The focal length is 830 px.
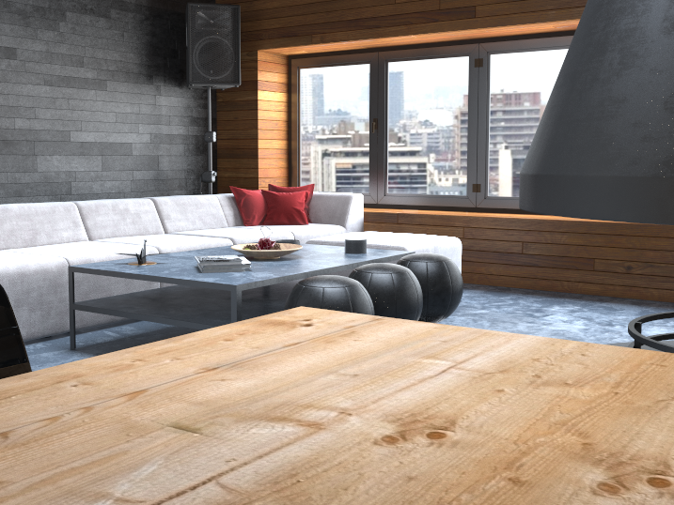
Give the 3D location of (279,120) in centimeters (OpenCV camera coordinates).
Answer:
(-54, -125, 784)

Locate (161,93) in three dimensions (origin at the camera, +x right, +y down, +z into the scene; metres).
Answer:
(-1.54, -1.39, 7.23)

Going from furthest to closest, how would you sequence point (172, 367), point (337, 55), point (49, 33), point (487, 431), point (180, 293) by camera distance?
point (337, 55) > point (49, 33) > point (180, 293) > point (172, 367) > point (487, 431)

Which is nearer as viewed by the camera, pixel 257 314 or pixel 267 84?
pixel 257 314

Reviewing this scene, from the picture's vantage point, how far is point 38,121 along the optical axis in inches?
245

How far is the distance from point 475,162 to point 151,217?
8.86 feet

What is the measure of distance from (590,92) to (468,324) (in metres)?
3.28

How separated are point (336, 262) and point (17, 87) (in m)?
3.13

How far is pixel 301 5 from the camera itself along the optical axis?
23.6 feet

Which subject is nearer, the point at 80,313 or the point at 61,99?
the point at 80,313

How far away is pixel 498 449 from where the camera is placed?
0.72m

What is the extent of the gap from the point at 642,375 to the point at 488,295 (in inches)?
200

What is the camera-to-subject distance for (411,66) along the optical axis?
7184 millimetres

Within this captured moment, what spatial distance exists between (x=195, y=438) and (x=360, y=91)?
6949mm

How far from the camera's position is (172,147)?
24.3 feet

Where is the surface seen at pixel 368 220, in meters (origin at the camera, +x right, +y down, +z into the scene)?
(0.26, -0.27, 7.01)

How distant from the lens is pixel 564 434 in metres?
0.76

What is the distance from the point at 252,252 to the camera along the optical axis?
4403mm

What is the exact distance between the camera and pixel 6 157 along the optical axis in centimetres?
601

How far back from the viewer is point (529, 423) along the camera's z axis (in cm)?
79

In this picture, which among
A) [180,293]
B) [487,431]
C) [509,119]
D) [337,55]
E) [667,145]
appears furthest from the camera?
[337,55]

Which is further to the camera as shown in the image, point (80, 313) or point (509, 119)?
point (509, 119)

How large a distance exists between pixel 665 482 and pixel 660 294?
5475mm
